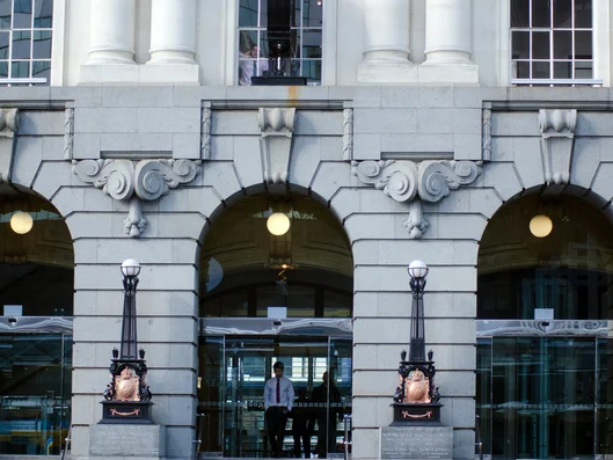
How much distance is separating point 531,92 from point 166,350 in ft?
27.9

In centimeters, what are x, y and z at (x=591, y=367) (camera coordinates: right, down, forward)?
(569, 275, 3645)

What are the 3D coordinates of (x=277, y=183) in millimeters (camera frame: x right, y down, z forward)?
(-555, -888, 34968)

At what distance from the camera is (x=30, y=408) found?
120 feet

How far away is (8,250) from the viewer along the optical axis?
37303mm

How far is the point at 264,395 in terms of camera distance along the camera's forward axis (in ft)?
119

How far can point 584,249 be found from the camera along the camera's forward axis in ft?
121

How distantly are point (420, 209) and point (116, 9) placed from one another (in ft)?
23.2

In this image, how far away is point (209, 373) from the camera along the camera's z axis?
36.2m

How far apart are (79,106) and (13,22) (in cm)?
292

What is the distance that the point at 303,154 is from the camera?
115ft

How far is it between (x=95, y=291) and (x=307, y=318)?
177 inches

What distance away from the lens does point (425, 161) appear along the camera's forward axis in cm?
3475

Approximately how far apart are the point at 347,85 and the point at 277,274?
418cm

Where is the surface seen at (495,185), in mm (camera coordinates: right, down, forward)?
(3598, -839, 34787)

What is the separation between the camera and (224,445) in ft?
119

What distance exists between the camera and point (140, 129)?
34.9m

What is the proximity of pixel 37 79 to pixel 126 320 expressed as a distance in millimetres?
5621
